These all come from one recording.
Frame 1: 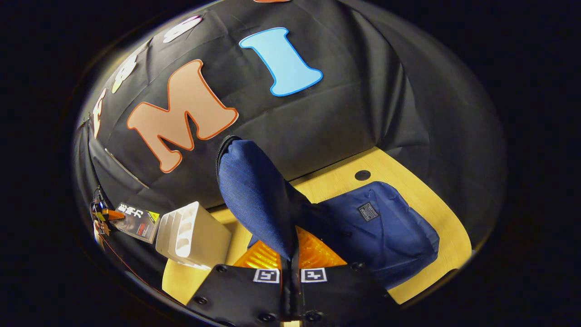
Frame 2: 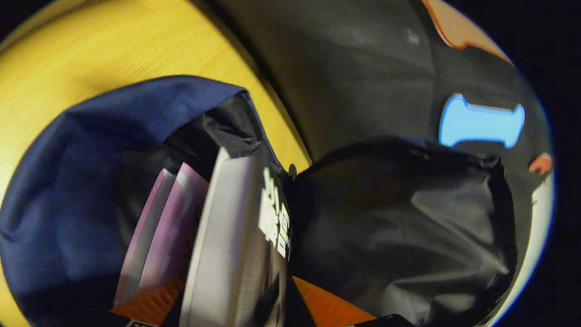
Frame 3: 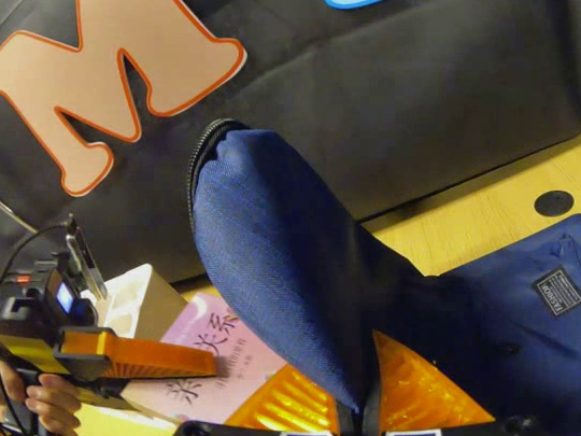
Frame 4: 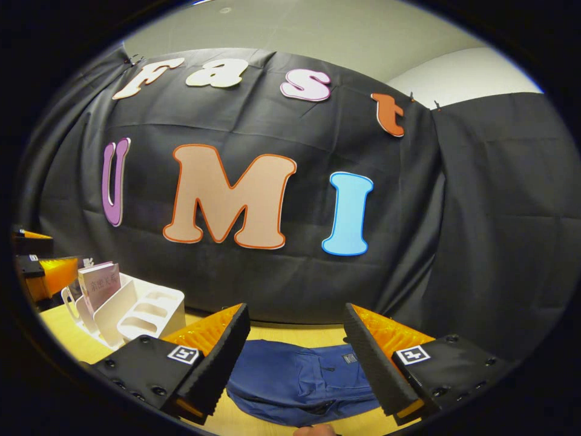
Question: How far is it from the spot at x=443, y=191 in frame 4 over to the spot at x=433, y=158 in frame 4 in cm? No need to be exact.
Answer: 19

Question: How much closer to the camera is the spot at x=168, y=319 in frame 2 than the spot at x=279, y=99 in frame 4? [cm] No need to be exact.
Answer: 52

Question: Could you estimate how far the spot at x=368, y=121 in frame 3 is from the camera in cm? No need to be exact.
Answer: 39

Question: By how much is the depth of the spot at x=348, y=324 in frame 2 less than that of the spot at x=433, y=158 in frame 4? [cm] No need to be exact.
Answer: 67

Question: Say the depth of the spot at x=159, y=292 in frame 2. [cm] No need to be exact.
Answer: 8

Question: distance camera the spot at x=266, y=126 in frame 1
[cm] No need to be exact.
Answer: 40

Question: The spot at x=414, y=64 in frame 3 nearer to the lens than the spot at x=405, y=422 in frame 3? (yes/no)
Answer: no

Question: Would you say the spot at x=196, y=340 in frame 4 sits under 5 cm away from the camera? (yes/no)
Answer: no

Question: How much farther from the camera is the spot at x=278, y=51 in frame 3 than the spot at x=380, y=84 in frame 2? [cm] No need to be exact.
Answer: 10

